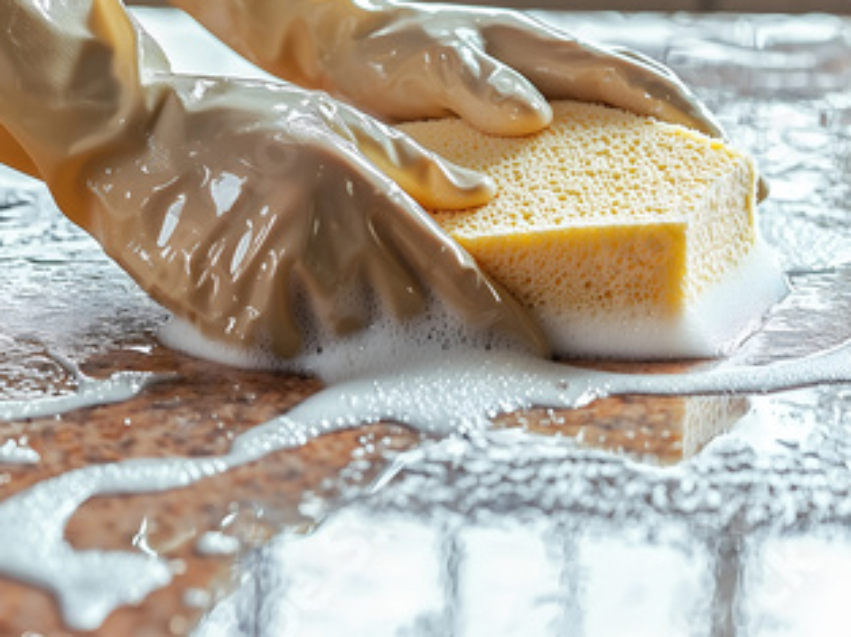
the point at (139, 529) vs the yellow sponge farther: the yellow sponge
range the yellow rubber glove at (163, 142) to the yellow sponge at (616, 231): 15.1 cm
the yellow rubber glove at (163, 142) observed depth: 80.1 cm
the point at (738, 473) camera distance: 70.2 cm
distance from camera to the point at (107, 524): 67.9 cm
